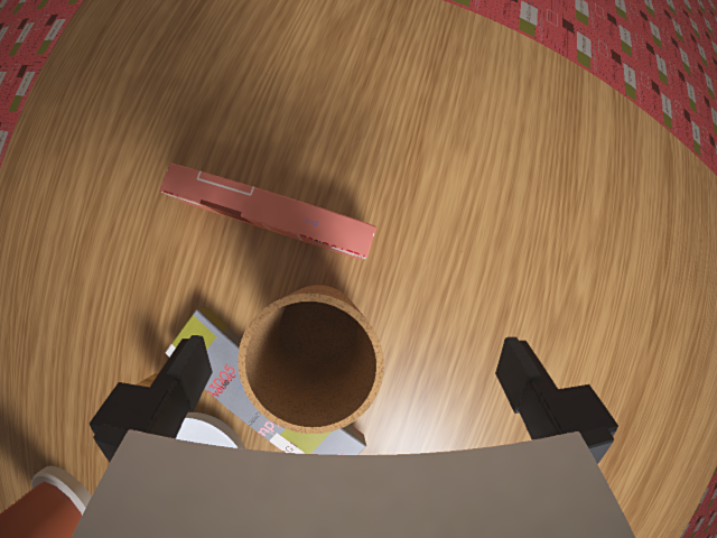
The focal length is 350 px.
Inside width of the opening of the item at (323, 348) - 5.5 cm
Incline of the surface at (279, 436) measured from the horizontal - 0 deg
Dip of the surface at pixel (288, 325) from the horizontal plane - 0 deg
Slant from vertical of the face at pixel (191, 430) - 90 deg
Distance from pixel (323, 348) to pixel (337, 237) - 8.4 cm
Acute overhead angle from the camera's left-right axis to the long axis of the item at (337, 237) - 18 deg
